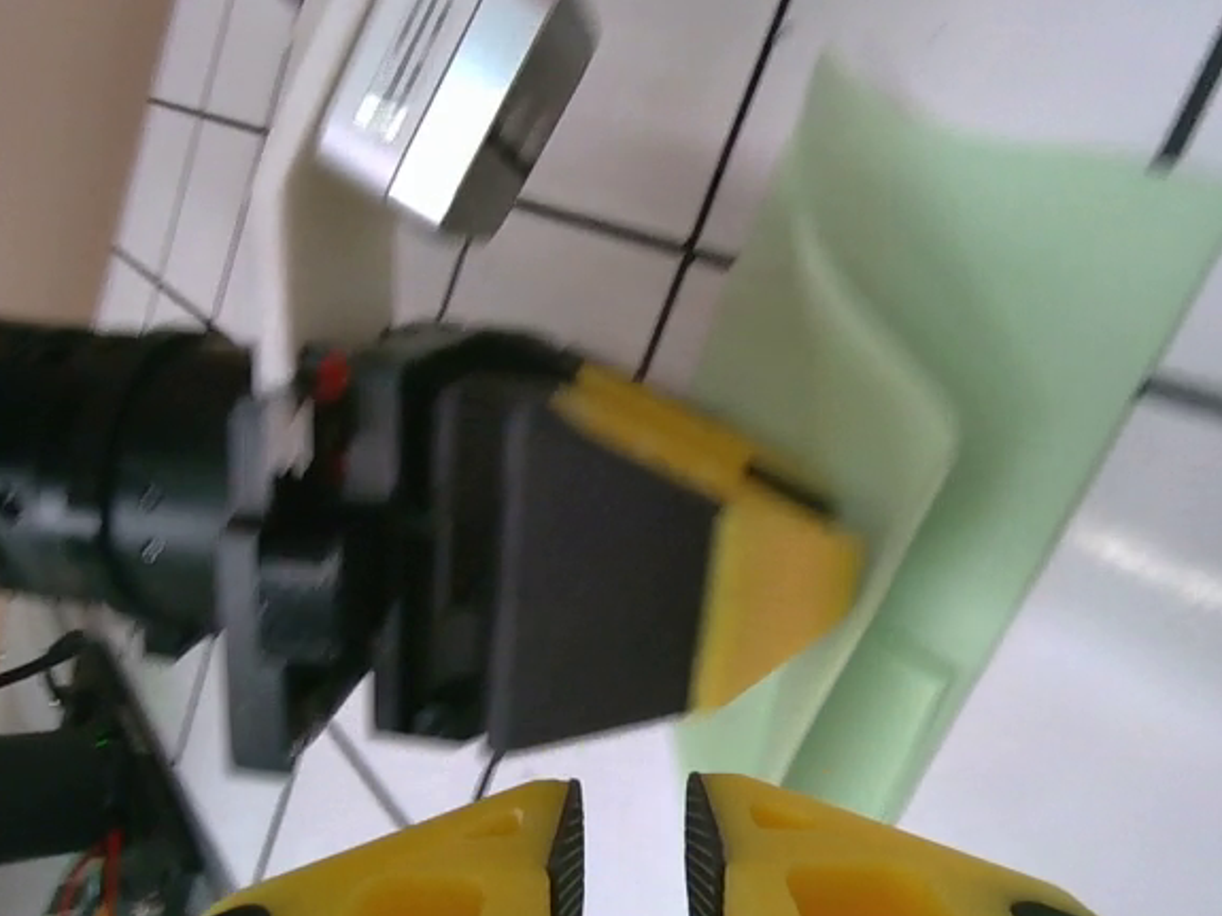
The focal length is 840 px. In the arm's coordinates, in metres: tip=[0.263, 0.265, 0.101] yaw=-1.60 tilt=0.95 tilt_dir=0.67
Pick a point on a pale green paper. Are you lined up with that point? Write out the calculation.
Pale green paper: at (1036, 273)
Going straight down, the gripper lands at: (957, 758)
Gap right in the picture ≈ 0.026 m
Gap up in the picture ≈ 0.090 m
Picture right, in the arm's axes = (cos(yaw), sin(yaw)) = (cos(-1.60), sin(-1.60)) = (-0.029, -1.000)
Picture up, in the arm's axes = (-sin(yaw), cos(yaw)) = (1.000, -0.029)
Move = gap right · picture right + gap up · picture up = 0.026 · (-0.029, -1.000) + 0.090 · (1.000, -0.029) = (0.089, -0.029) m
New position = tip + move = (0.263, 0.265) + (0.089, -0.029) = (0.352, 0.236) m
Length of the move = √(0.089² + (-0.029)²) = 0.094 m
Lined up (within 0.02 m)? 0.094 ≥ 0.02, so no
